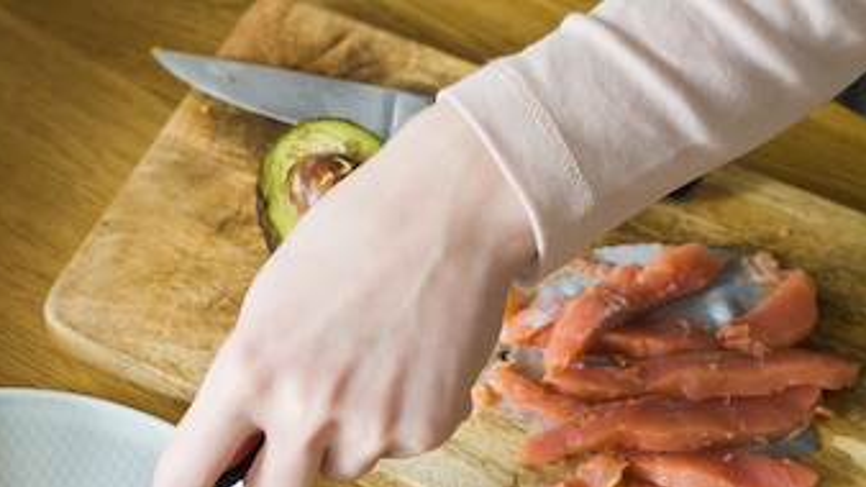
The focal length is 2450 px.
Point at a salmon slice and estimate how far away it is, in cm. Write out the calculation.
Location: (705, 375)
Endpoints: (547, 380), (859, 367)
Size in the image = √((859 − 547)² + (380 − 367)²) = 312 px
Actual size ≈ 10.7 cm
Distance from the camera = focal length × actual size / size in the image = 2450 × 10.7 / 312 = 84.0 cm
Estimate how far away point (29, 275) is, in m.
0.89
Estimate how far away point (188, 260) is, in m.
0.88
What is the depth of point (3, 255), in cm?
89.3
